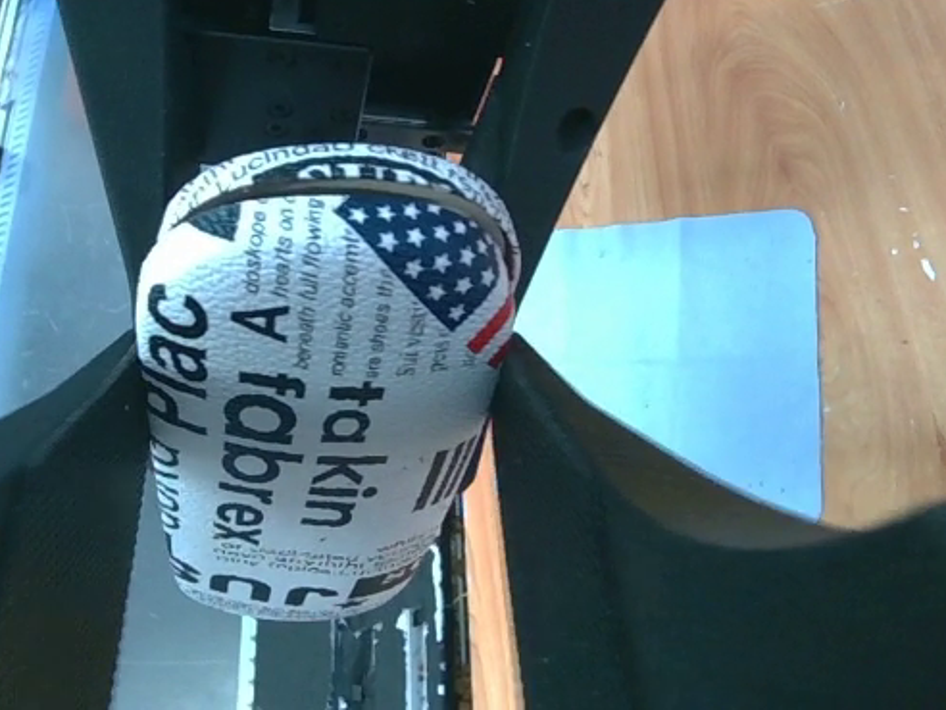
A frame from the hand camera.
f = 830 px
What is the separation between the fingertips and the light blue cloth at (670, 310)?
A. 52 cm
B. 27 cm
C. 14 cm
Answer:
B.
